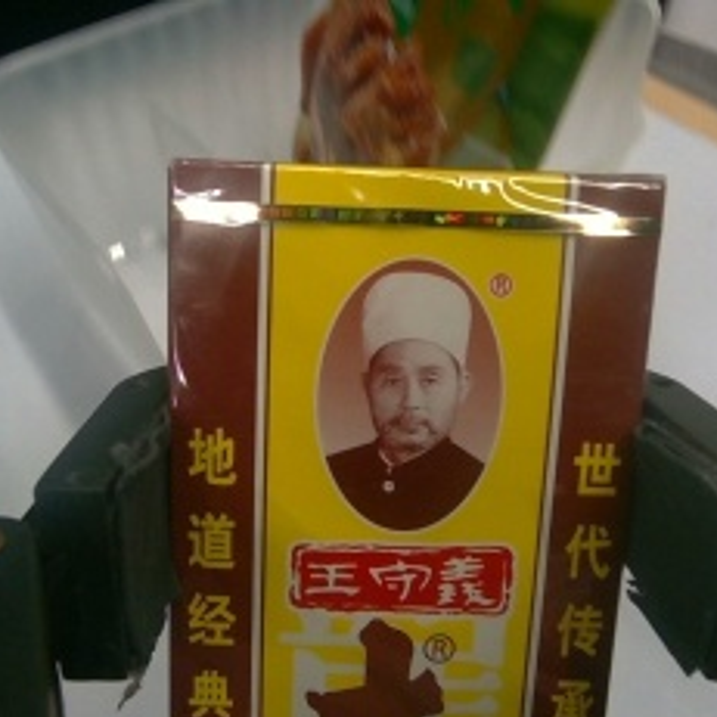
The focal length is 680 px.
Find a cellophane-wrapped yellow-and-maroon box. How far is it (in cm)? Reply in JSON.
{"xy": [411, 305], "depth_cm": 7.9}
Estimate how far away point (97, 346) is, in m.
0.276
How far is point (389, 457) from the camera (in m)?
0.082
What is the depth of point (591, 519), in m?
0.083
